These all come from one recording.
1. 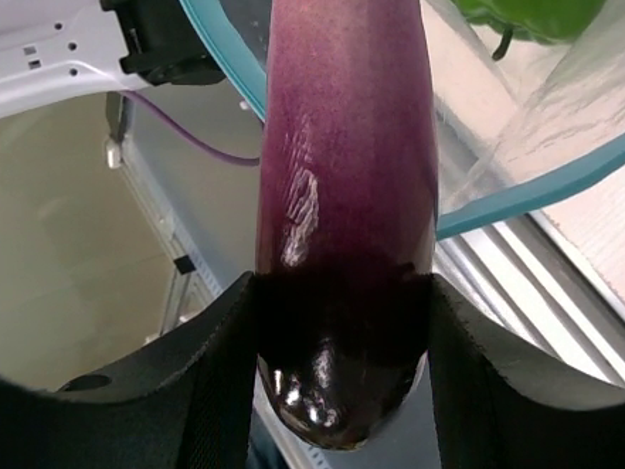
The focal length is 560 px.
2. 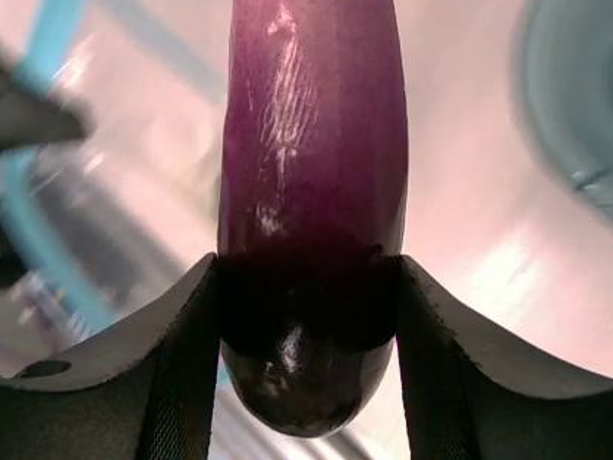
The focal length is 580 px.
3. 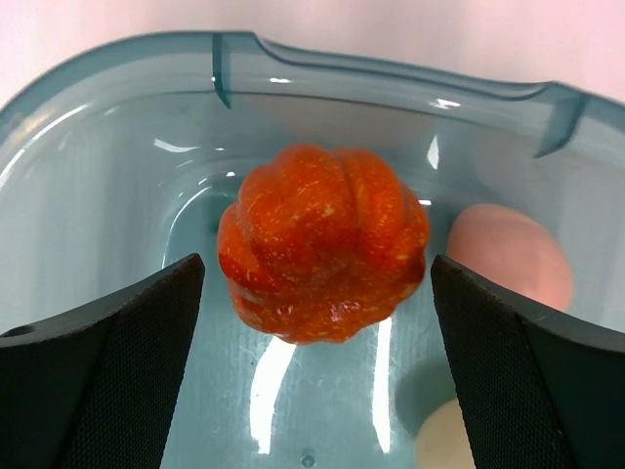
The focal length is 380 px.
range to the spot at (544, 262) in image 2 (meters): 0.355
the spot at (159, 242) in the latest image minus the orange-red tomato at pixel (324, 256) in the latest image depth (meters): 0.053
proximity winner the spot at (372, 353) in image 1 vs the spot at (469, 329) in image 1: spot at (469, 329) in image 1
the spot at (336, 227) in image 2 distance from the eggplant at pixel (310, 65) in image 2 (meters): 0.035
